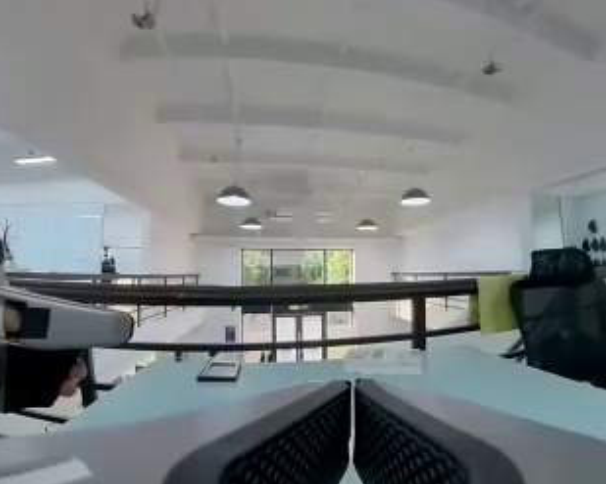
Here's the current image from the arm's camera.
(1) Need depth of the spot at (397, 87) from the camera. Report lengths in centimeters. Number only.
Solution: 382
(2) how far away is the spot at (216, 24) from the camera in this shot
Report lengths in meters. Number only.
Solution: 2.92
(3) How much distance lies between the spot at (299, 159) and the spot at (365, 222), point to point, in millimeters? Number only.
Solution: 2176
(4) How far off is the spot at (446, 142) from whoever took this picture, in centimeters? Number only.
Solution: 481
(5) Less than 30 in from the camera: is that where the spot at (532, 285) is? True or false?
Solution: false
